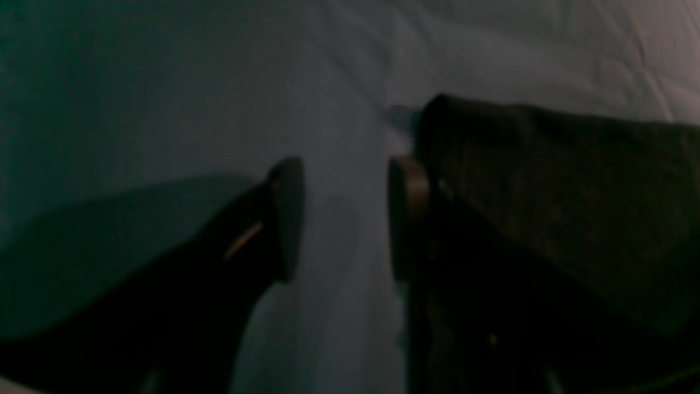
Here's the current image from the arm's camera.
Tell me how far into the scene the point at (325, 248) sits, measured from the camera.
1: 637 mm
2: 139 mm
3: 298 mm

2

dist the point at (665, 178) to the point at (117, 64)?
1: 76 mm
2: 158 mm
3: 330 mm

3

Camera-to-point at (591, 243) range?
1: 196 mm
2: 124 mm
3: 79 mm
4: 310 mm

1

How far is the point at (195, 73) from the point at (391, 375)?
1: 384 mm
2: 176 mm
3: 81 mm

2

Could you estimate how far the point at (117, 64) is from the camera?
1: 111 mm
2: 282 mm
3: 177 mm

1

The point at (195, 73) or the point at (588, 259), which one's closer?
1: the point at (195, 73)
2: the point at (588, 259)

1

